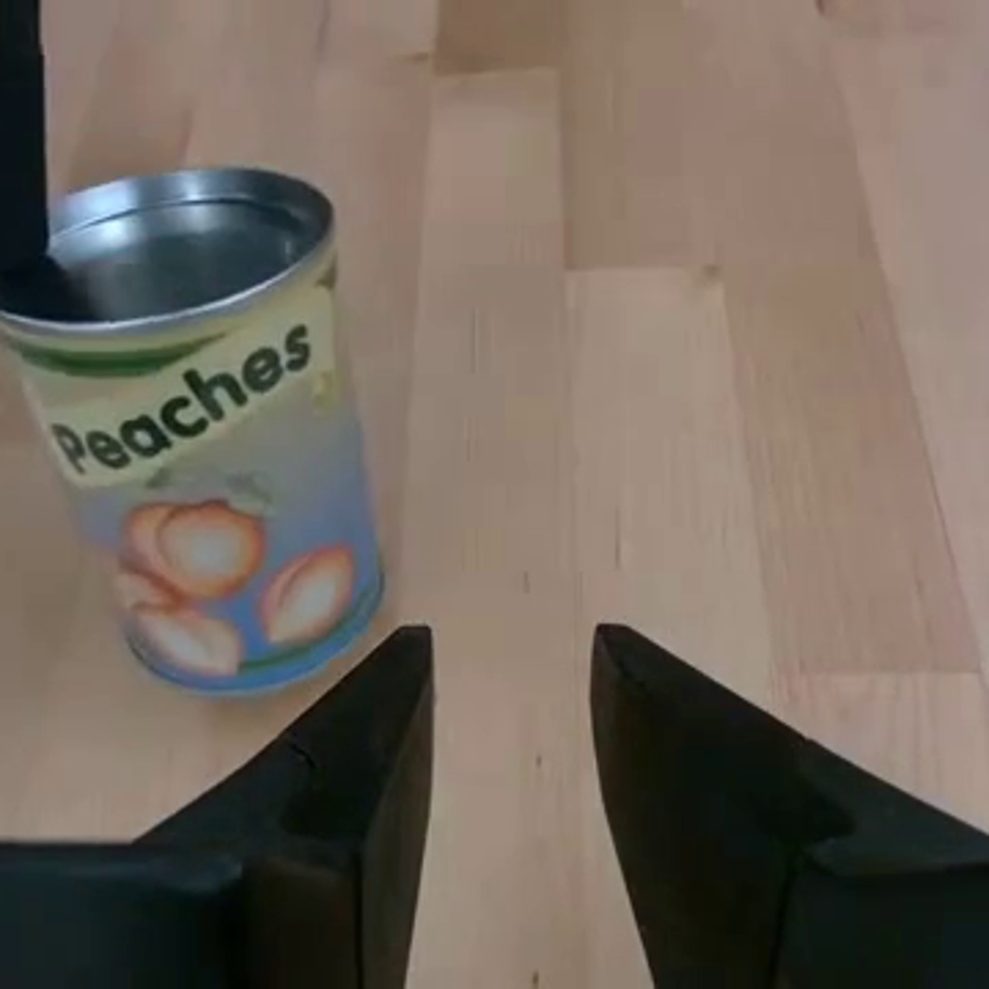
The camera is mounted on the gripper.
Which side should I shove the can at (x=171, y=317) from, left or right, so it slides out of the frame across the more distant side edge?
Answer:
left
If a left-to-right scan line sweeps across the photo, does it pass the gripper after or before the yellow-green label at (x=133, y=407)?
Answer:
after
To fix the centring error on the yellow-green label at (x=133, y=407), should the camera be rotated left or right?
Answer:
left
Someone directly behind the camera, looking where it looks, wants to face the can at (x=171, y=317). Should they turn right or left?
Answer:
left
